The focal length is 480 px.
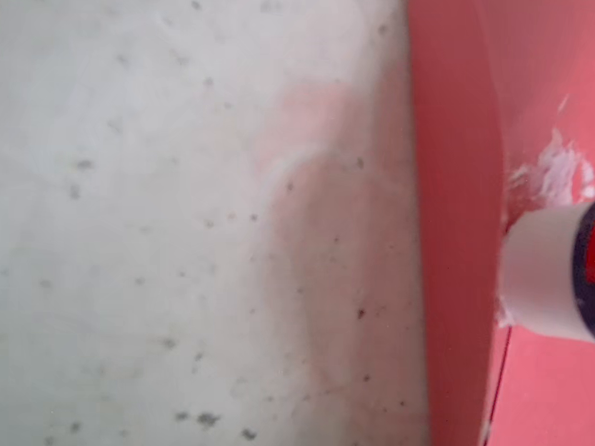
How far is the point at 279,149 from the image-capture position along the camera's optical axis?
7.6 cm

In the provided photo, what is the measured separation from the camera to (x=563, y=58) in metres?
0.088

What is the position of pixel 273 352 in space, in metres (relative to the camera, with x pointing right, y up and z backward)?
(-0.003, -0.019, -0.079)

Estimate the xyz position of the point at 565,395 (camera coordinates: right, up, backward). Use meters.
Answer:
(0.063, -0.038, -0.100)

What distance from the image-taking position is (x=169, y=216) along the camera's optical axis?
73 millimetres

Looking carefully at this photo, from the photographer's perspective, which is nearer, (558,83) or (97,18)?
(97,18)

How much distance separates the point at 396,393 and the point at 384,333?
0.46 inches

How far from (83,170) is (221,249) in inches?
0.73

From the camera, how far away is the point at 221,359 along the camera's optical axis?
7.7 centimetres

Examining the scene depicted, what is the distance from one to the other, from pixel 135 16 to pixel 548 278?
0.068 m

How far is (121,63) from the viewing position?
70 millimetres

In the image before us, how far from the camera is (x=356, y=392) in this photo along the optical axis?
8.4 cm

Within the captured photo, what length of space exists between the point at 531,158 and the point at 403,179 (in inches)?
1.14

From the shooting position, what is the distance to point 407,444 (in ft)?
0.292

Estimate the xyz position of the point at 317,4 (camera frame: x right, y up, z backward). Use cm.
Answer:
(0.4, 3.0, -7.5)

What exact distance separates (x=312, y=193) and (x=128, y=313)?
2.9 centimetres

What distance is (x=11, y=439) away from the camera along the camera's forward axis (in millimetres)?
71

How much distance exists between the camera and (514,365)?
0.307ft
